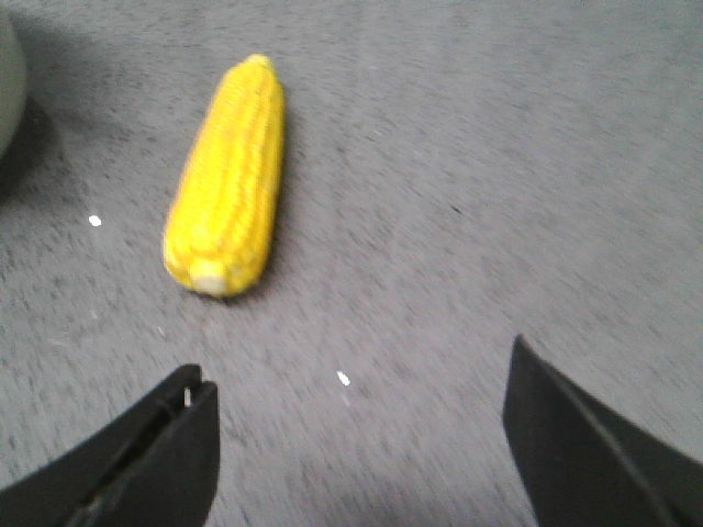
For the yellow corn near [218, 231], what's the left/right correction for the gripper? Round it. Tell me briefly.
It's 7 centimetres left.
How far away along the pointing direction is the yellow corn from the gripper fingertips? Round it. Tell me briefly.
Still 14 centimetres.
